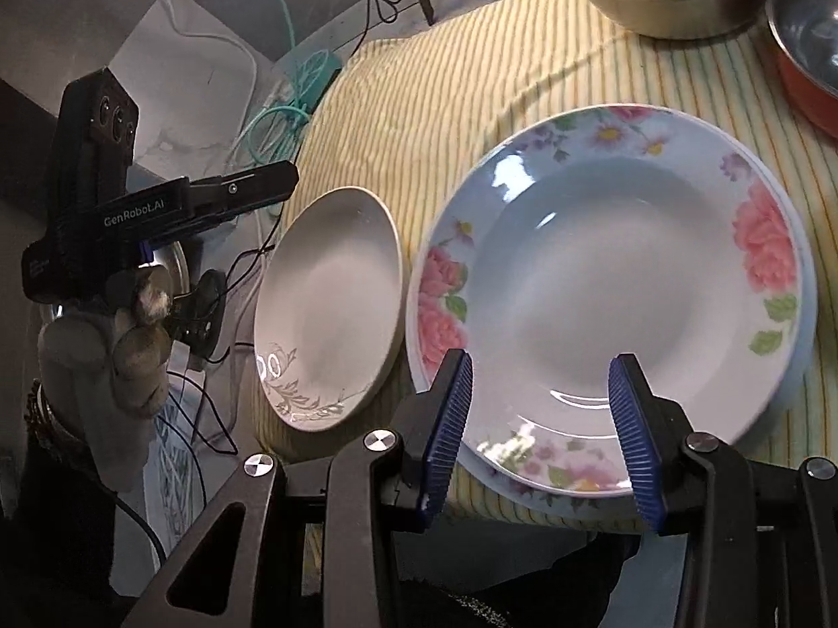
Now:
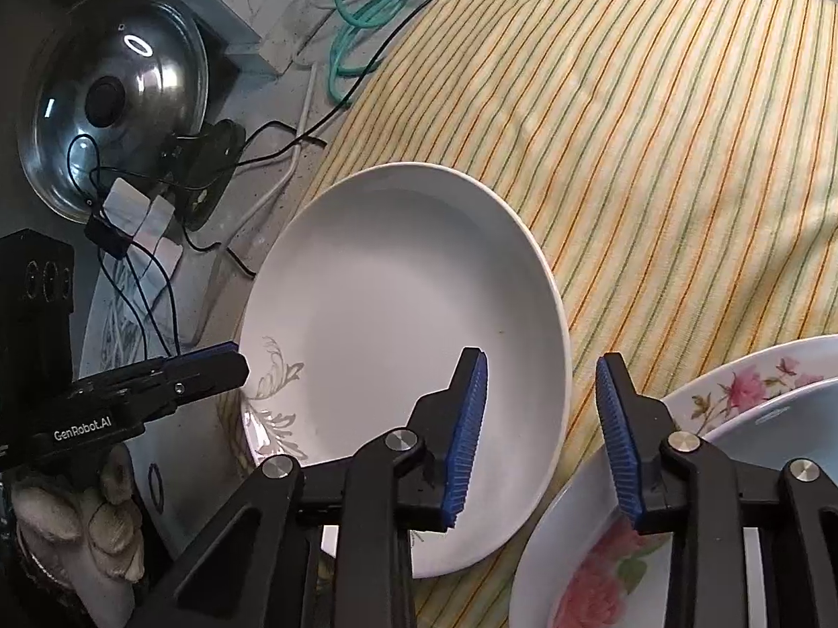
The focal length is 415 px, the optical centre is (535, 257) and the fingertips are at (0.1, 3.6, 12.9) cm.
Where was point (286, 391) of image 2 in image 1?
[289, 368]
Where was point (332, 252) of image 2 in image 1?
[293, 276]
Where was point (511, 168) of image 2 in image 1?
[368, 183]
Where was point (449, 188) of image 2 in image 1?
[342, 199]
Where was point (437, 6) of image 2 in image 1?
[312, 128]
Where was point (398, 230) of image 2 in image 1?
[324, 241]
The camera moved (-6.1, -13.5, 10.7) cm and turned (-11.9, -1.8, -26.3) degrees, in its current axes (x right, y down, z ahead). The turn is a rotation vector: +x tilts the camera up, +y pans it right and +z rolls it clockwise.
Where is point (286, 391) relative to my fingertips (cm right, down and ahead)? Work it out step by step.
Same point in image 1: (289, 368)
Lens distortion: too large to triangulate
Depth by eye ~ 18.5 cm
Right of the camera ~ -13.4 cm
Down from the camera ~ 7.2 cm
From the fingertips = (right, down, depth) - fingertips = (-13.4, 7.2, 18.5) - (0.1, 3.6, 12.9) = (-13.5, 3.6, 5.6) cm
Would the fingertips close on that exact spot? no
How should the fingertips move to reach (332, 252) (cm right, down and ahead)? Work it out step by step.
Same point in image 1: (293, 276)
Lens distortion: too large to triangulate
Depth by eye ~ 19.6 cm
Right of the camera ~ -10.5 cm
Down from the camera ~ -0.2 cm
From the fingertips = (right, down, depth) - fingertips = (-10.5, -0.2, 19.6) - (0.1, 3.6, 12.9) = (-10.6, -3.8, 6.7) cm
Would the fingertips close on that exact spot? no
